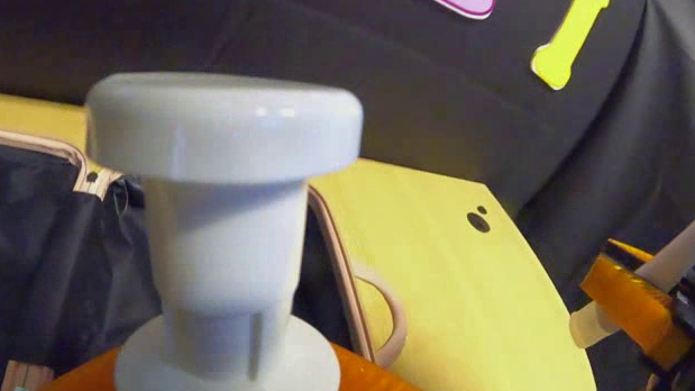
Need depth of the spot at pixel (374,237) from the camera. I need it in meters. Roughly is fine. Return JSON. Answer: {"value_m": 0.50}
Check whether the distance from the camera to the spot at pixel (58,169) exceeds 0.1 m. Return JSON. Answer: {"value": true}
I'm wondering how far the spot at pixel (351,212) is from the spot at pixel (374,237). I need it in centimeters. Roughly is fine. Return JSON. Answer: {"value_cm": 5}
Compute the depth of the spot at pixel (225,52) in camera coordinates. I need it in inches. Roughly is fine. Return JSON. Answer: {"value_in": 14}
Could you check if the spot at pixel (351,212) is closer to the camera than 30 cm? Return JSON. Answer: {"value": false}
